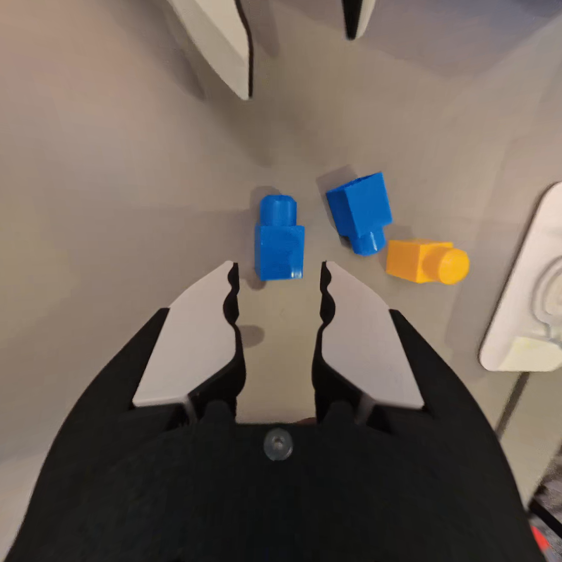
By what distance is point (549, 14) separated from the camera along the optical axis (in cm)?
19.9

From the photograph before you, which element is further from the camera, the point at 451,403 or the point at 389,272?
the point at 389,272

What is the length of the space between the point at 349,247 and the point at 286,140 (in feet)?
0.331

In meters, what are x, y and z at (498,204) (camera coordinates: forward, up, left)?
(0.239, 0.078, -0.220)

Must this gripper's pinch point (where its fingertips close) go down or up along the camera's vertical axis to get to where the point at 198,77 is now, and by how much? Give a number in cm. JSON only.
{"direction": "up", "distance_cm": 12.2}

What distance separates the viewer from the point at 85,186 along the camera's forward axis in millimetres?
153

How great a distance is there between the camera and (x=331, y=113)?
0.586 feet

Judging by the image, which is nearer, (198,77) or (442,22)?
(198,77)

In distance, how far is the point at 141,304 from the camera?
181 mm

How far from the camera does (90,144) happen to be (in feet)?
0.487

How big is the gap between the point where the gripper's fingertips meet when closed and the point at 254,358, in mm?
112

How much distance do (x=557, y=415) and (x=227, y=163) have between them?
599 mm

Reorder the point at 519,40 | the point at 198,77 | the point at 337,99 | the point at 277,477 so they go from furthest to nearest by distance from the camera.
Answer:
the point at 519,40 > the point at 337,99 > the point at 198,77 > the point at 277,477

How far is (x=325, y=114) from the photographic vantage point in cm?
17.7

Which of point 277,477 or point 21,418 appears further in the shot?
point 21,418

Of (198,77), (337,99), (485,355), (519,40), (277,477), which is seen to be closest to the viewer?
(277,477)

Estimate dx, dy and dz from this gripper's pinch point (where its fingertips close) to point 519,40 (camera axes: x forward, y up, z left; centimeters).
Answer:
(5.5, 19.3, -20.2)

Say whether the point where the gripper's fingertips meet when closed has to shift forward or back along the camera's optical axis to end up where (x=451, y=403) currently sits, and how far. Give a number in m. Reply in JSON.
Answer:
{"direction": "back", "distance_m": 0.083}

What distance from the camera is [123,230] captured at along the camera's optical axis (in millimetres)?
165

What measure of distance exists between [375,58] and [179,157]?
0.162 meters

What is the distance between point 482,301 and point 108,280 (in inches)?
14.55

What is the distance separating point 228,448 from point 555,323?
436mm

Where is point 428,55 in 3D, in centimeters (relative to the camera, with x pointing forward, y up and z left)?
(18.4, 17.6, -11.5)

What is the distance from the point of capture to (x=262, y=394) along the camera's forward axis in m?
0.230

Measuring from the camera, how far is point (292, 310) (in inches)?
8.44

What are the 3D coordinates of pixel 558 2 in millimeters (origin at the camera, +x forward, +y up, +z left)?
(198, 234, -233)

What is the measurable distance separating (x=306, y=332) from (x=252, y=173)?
14.5 centimetres
